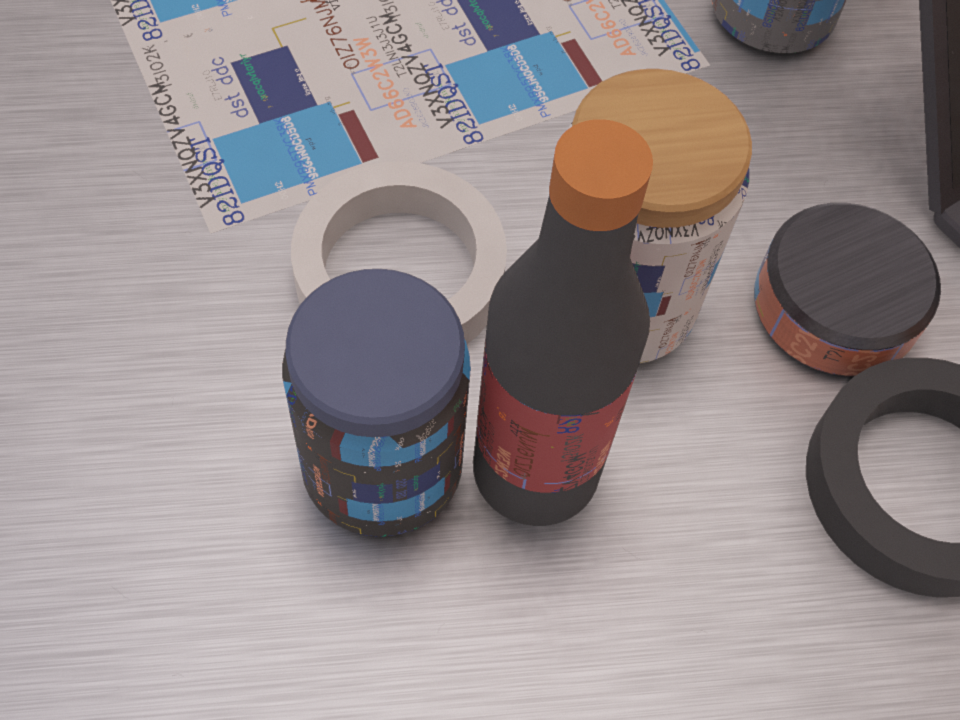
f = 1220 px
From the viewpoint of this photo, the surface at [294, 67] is 680 millimetres away.
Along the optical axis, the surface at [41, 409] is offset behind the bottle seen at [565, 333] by 154 millimetres.
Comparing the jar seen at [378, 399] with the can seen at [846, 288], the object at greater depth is the can.
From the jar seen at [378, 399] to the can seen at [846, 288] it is 256 millimetres.
